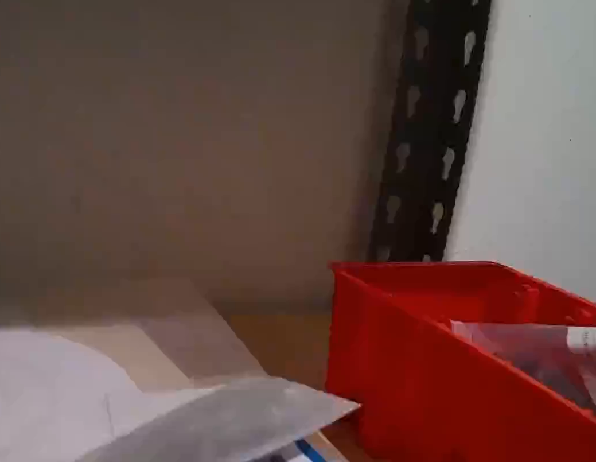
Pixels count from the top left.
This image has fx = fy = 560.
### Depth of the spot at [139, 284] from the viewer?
295 mm

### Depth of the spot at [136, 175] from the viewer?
357 mm

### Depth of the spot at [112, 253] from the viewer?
362 mm

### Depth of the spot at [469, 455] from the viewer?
192 mm

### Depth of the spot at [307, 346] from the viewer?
364 mm

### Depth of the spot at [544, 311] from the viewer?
277 mm

